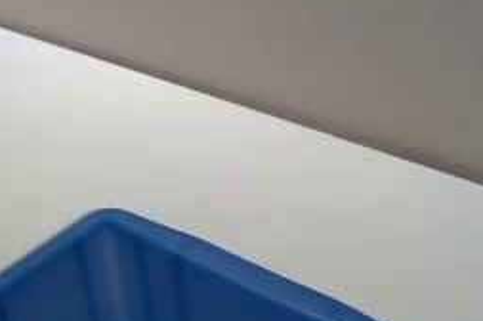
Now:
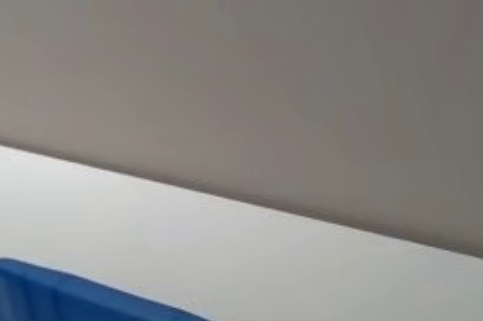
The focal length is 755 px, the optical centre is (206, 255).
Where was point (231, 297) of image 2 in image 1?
[370, 267]
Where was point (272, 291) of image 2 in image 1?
[418, 265]
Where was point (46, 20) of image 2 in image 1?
out of view
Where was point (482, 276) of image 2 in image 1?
out of view
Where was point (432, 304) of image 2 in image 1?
out of view
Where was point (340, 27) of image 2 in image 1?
out of view
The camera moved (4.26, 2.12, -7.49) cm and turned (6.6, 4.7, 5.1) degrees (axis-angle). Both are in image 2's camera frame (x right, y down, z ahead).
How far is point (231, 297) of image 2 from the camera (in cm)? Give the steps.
Match in image 1: (370, 267)
Lens distortion: small
Corrected for the turn = (370, 267) rotated by (-6.6, -4.7, -5.1) degrees = (311, 342)
Shift in x = 311 − 231 = 80 px
Pixels from centre = 311 − 206 = 105 px
Depth = (focal length × move right − pixels from centre × move ahead) / shift = (755 × 4.26 − 105 × (-7.49)) / 80 = (3216.3 − (-786.45)) / 80 = 4002.75 / 80 = 50.0 cm
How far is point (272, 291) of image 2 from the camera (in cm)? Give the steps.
Match in image 1: (418, 265)
Lens distortion: small
Corrected for the turn = (418, 265) rotated by (-6.6, -4.7, -5.1) degrees = (358, 335)
Shift in x = 358 − 272 = 86 px
Pixels from centre = 358 − 206 = 152 px
Depth = (focal length × move right − pixels from centre × move ahead) / shift = (755 × 4.26 − 152 × (-7.49)) / 86 = (3216.3 − (-1138.48)) / 86 = 4354.78 / 86 = 50.6 cm
